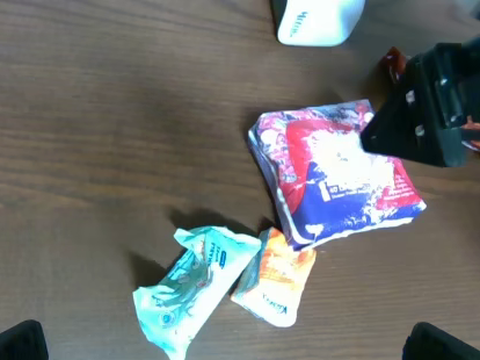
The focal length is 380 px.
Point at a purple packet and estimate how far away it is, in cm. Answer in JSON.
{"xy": [342, 189], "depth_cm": 32.5}
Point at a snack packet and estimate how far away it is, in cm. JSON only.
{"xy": [175, 303], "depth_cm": 29.5}
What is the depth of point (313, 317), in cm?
35.3
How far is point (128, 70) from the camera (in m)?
0.379
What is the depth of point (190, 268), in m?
0.315
